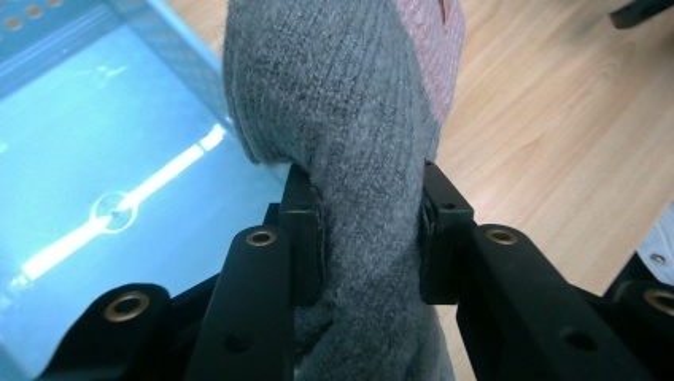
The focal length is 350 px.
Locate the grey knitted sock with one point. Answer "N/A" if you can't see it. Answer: x=350, y=159
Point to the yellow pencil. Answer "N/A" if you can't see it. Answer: N/A
